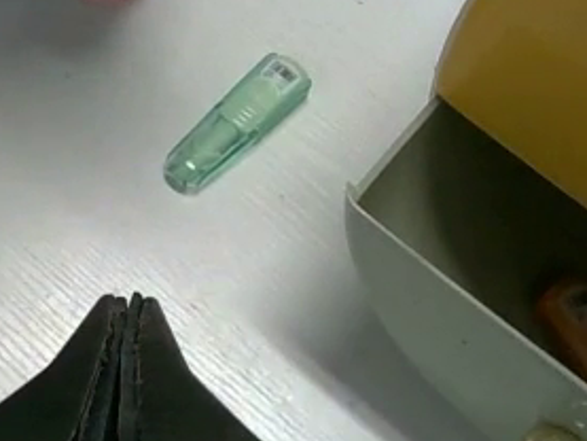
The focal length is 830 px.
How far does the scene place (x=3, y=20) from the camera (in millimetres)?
395

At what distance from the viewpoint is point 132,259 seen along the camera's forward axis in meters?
0.356

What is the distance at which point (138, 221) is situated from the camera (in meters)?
0.364

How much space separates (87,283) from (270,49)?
15.4 cm

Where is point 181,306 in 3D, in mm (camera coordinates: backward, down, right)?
(-351, 37, -48)

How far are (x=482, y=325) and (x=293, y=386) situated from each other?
0.099 metres

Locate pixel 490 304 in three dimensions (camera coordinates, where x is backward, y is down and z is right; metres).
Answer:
(-0.349, 0.034, 0.078)

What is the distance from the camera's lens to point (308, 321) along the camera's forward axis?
36.1 cm

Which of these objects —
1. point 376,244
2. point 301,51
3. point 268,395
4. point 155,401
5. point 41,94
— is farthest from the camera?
point 301,51

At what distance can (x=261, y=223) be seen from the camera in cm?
37.7

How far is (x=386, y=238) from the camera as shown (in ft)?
0.903

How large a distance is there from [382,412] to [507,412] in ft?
0.186

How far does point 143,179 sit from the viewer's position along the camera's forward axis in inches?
14.71

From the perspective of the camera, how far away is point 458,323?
0.937 ft

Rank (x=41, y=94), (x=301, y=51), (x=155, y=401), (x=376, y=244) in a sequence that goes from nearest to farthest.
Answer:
(x=155, y=401) → (x=376, y=244) → (x=41, y=94) → (x=301, y=51)

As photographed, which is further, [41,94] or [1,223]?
[41,94]

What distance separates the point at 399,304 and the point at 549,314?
7.9 centimetres

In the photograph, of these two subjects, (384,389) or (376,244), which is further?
(384,389)

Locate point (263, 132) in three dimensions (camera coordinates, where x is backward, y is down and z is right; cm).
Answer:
(-39.0, -4.1, -1.5)

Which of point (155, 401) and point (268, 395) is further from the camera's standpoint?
point (268, 395)

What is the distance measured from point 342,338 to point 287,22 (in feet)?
0.551

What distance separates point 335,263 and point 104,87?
0.449 feet

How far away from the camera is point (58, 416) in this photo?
88 millimetres
